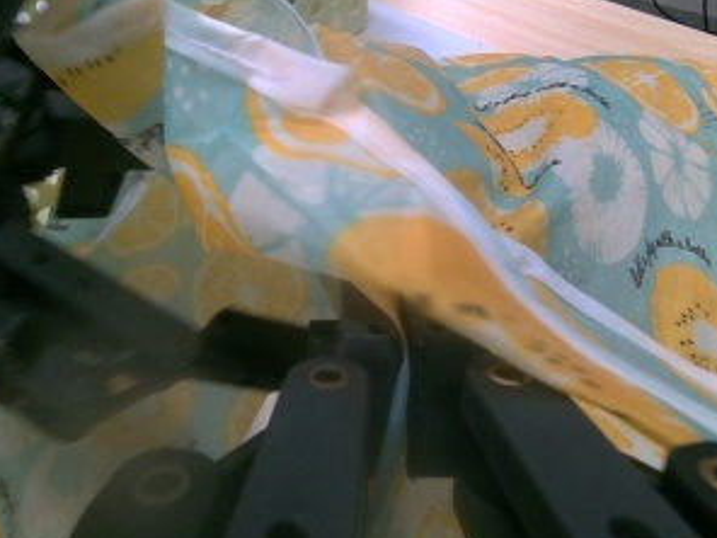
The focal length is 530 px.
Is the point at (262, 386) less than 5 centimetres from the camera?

Nope

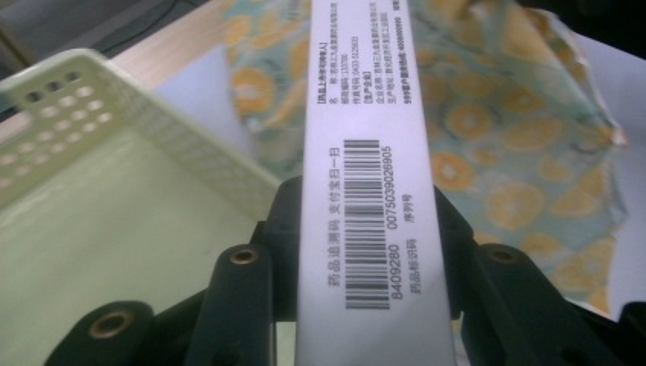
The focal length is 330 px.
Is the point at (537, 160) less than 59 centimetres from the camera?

Yep

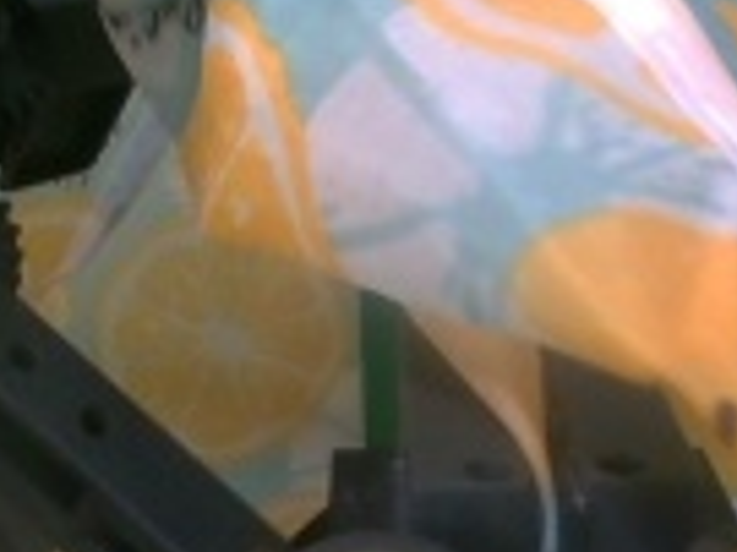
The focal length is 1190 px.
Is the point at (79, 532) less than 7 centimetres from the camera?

Nope

